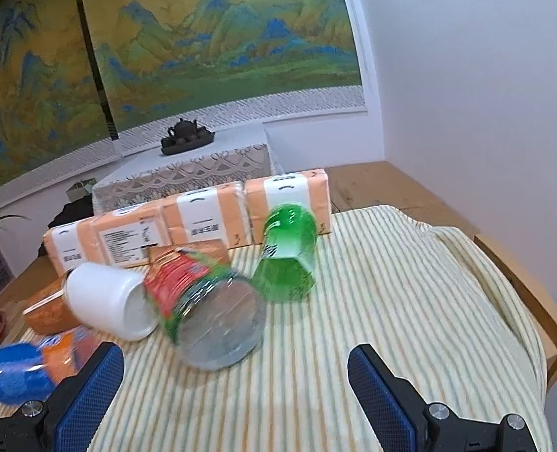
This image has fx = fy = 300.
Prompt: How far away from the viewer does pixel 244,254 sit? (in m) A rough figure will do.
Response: About 0.41m.

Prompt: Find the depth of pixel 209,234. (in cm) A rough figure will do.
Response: 42cm.

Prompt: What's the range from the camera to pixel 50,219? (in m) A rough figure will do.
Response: Looks like 1.80m.

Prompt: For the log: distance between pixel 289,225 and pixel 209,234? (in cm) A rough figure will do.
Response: The distance is about 14cm.

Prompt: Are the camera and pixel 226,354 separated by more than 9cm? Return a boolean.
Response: True

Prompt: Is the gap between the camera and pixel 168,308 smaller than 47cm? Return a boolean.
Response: True

